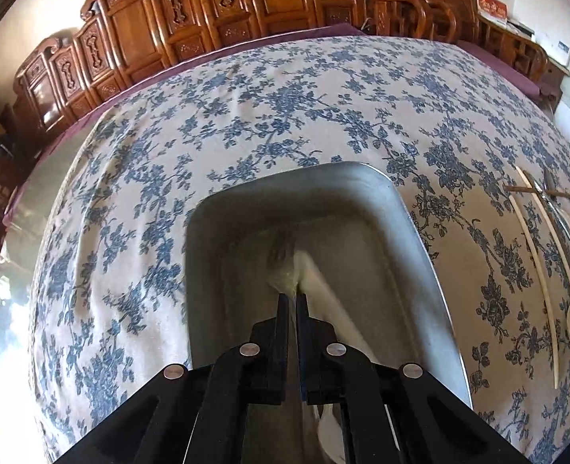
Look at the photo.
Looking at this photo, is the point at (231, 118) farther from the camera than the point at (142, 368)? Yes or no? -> Yes.
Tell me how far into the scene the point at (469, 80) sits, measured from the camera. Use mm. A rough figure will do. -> Roughly 297 millimeters from the viewpoint.
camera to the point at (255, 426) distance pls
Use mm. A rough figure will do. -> It's about 117 millimeters away.
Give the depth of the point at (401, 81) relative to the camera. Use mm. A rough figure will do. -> Around 293 millimeters.
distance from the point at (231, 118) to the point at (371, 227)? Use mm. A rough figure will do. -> That's roughly 221 millimeters.
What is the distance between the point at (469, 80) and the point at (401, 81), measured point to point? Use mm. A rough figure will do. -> Close to 179 millimeters.
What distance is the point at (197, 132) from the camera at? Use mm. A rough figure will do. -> 282 millimeters.
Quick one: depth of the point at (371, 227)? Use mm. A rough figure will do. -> Approximately 173 millimeters.
